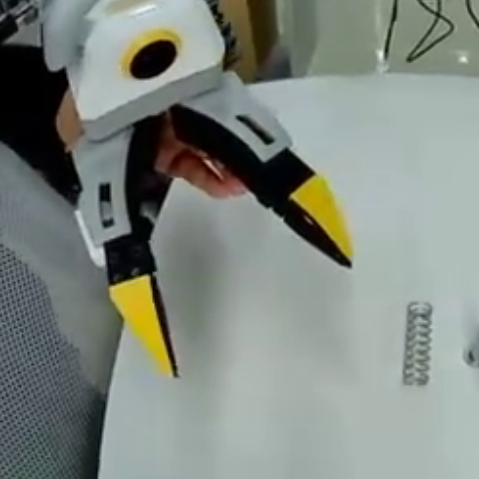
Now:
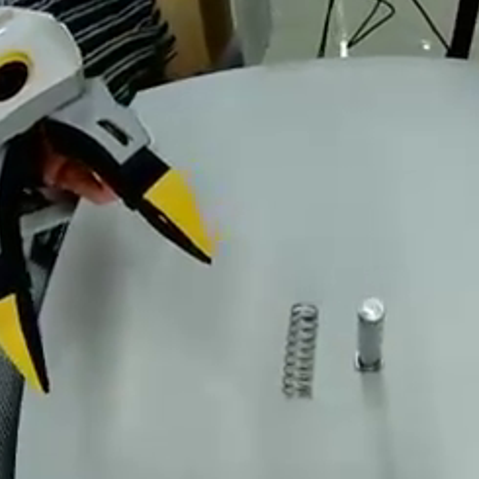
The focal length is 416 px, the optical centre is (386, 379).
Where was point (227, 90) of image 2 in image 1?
[307, 98]
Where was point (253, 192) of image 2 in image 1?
[348, 199]
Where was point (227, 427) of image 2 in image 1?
[341, 414]
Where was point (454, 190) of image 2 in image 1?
out of view
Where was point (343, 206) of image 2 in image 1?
[435, 218]
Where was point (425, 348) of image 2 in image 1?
out of view
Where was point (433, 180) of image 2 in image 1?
out of view
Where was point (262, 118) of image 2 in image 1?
[347, 128]
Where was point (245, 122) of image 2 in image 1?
[330, 131]
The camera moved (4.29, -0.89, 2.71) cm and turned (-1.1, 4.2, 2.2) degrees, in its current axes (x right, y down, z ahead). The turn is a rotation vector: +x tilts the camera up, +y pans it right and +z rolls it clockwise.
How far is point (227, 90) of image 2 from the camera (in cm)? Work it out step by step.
Same point in image 1: (307, 98)
Lens distortion: too large to triangulate
Depth ~ 35.2 cm
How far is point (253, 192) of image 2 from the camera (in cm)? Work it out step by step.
Same point in image 1: (348, 199)
Lens distortion: too large to triangulate
Depth ~ 28.9 cm
